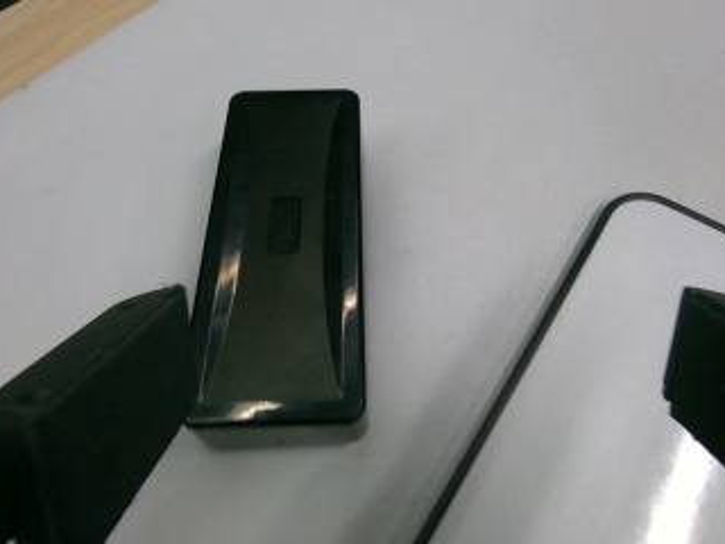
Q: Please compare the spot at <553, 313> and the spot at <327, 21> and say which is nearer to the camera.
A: spot at <553, 313>
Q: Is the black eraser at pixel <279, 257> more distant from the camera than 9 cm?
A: Yes.
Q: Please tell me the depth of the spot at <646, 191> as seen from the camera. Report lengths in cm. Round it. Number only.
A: 20
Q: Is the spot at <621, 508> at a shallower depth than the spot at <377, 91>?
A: Yes.
